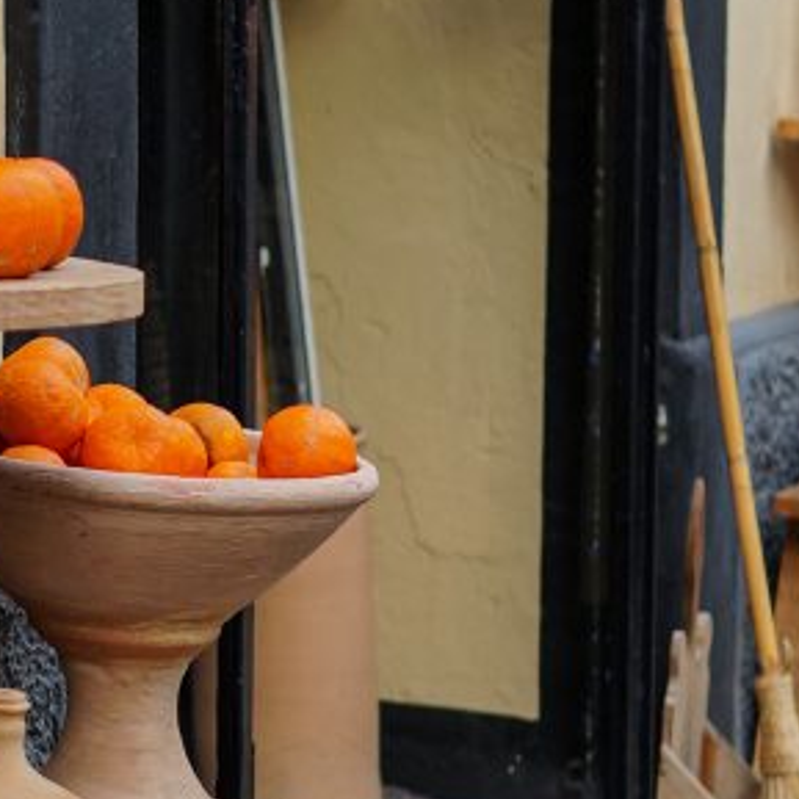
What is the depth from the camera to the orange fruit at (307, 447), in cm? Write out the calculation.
Edges: (257, 442), (357, 442)
True span across the view ≈ 8.9 cm
Span in the image = 357 − 257 = 100 px
Focal length ≈ 3560 px
Depth = focal length × true span / span in the image = 3560 × 8.9 / 100 = 316.8 cm
